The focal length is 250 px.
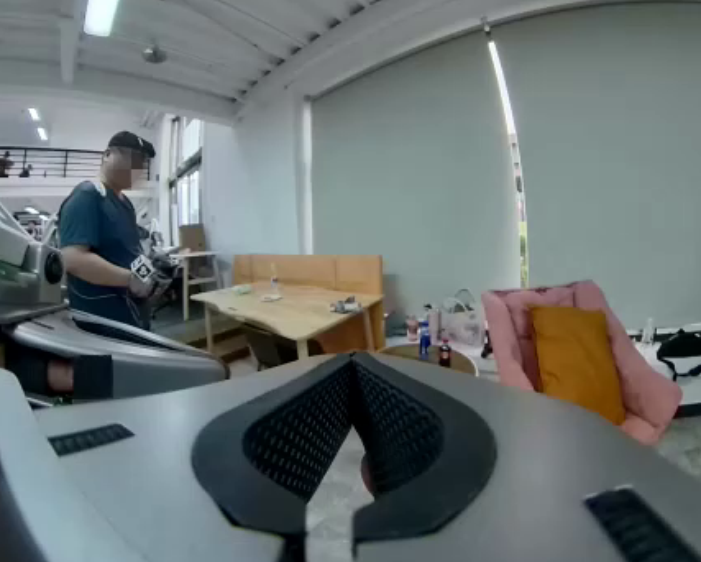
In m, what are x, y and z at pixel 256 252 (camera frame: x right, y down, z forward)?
(-1.011, -0.289, 2.591)

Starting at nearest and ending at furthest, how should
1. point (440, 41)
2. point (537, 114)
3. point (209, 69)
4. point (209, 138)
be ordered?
point (537, 114), point (440, 41), point (209, 69), point (209, 138)

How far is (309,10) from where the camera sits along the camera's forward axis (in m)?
1.180

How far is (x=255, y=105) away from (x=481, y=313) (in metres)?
2.975

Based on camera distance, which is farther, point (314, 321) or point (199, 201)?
point (199, 201)

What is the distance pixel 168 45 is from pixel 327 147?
5.684 feet

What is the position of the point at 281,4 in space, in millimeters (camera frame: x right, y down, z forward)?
(-533, -1942, 1080)

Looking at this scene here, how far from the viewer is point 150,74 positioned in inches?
61.07

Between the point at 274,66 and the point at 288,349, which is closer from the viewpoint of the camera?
the point at 288,349

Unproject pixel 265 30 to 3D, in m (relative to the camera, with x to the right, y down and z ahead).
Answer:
(-0.733, -1.982, 1.334)

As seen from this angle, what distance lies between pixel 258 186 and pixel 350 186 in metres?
1.119

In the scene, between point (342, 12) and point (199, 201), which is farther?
point (199, 201)

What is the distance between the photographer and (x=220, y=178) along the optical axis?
2.946 m

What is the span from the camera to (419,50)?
51.79 inches

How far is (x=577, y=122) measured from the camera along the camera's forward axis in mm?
905

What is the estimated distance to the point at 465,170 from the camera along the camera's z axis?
4.548 feet

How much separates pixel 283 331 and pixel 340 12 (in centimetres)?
227.4

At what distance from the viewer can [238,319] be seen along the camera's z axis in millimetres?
1433

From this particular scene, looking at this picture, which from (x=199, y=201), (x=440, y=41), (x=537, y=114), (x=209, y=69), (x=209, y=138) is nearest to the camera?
(x=537, y=114)

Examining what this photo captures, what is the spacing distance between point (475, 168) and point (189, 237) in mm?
3661

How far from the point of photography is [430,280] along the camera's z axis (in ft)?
5.596

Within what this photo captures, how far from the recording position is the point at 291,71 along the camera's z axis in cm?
173.9

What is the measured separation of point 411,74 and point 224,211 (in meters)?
2.715
